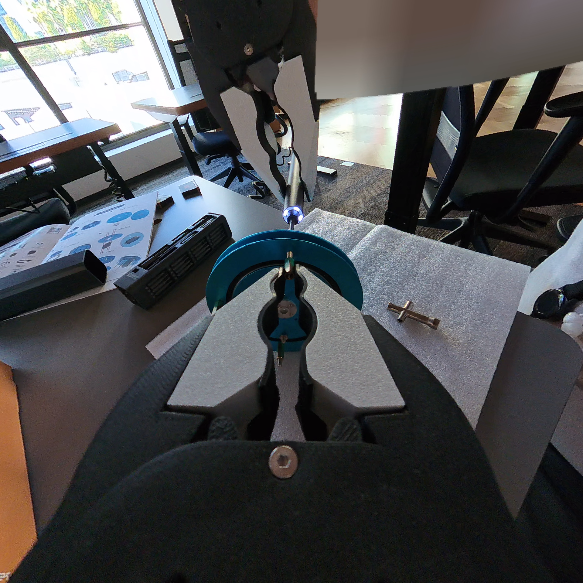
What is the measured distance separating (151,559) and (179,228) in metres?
0.48

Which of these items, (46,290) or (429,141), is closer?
(46,290)

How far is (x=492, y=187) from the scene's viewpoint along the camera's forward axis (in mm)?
804

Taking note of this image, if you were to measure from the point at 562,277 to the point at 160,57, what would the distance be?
12.506ft

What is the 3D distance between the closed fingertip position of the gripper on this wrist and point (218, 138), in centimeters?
201.6

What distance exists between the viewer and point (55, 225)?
532 millimetres

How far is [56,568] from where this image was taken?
0.04 m

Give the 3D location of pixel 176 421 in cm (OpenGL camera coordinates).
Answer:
(-2.9, -3.3, -6.1)

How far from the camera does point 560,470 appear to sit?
23.3 cm

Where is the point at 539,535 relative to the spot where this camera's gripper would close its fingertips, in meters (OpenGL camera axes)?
(0.227, -0.238, -0.071)

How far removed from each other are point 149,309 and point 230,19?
0.29m

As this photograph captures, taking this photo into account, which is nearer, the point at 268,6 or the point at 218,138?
the point at 268,6

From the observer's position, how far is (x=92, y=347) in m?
0.28

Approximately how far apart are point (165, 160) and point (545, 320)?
3545 millimetres

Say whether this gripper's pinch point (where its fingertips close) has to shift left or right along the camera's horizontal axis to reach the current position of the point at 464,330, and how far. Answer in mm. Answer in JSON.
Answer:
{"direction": "right", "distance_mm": 153}

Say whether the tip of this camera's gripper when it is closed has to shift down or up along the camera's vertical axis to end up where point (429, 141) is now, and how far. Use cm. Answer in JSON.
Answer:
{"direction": "up", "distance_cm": 32.3}

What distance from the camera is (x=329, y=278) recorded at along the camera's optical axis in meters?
0.17

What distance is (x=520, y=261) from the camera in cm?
114.4

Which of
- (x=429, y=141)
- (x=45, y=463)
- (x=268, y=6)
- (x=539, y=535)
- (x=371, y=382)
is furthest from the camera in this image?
(x=429, y=141)

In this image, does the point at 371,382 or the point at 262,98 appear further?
the point at 262,98

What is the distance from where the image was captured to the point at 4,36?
1939 mm

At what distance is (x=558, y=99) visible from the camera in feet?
1.92

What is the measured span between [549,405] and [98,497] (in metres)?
0.25

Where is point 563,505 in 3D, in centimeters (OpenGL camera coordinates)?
(24.8, -19.5, -22.3)

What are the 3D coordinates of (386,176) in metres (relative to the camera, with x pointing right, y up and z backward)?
(0.745, 0.902, -1.920)

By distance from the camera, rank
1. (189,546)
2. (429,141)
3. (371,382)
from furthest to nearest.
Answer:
1. (429,141)
2. (371,382)
3. (189,546)

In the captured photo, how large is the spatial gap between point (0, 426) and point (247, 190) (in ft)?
7.02
